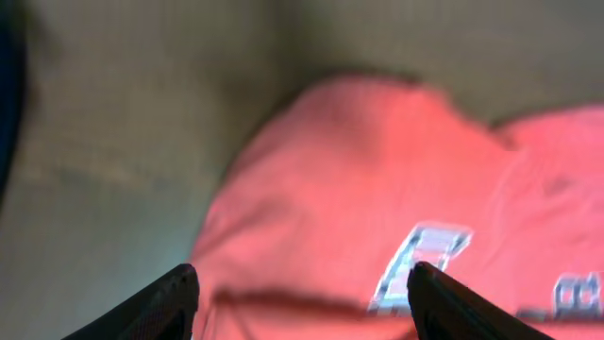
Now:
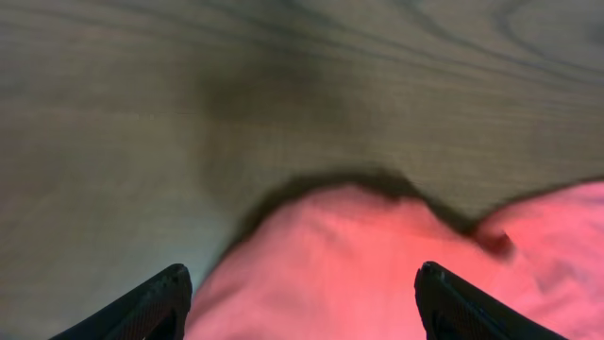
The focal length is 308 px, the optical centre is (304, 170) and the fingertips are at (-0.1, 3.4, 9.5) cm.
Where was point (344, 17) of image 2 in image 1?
out of view
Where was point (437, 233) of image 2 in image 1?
[456, 129]
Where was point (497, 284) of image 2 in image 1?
[507, 181]
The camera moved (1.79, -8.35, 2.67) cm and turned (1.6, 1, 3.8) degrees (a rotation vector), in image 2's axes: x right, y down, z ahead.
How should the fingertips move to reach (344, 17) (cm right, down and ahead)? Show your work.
Match in image 1: out of view, so can't triangulate
Depth ≈ 23.5 cm
Right of the camera = (x - centre x) × depth / focal length = (344 - 304) × 23.5 / 308 = 3.1 cm
Down from the camera = (y - centre y) × depth / focal length = (17 - 170) × 23.5 / 308 = -11.7 cm
From the fingertips = (right, down, depth) - fingertips = (3.1, -11.7, 23.5) - (-0.1, 3.4, 9.5) = (3.2, -15.1, 14.0) cm
If I closed now, would that point be between the fingertips? no
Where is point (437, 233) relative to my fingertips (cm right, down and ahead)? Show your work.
Match in image 1: (456, 129)
Lens distortion: small
Corrected for the turn = (456, 129) rotated by (-1.6, -1, -3.8) degrees = (446, 128)
Parallax in y = 128 - 233 = -105 px
Pixels from centre = 128 - 170 = -42 px
Depth = (focal length × move down - pixels from centre × move ahead) / parallax = (308 × (-8.35) - (-42) × 2.67) / (-105) = (-2571.8 - (-112.14)) / (-105) = -2459.66 / (-105) = 23.4 cm
Right of the camera = (x - centre x) × depth / focal length = (437 - 304) × 23.4 / 308 = 10.1 cm
Down from the camera = (y - centre y) × depth / focal length = (233 - 170) × 23.4 / 308 = 4.8 cm
From the fingertips = (right, down, depth) - fingertips = (10.1, 4.8, 23.4) - (-0.1, 3.4, 9.5) = (10.2, 1.4, 13.9) cm
If I closed now, would that point be between the fingertips? no
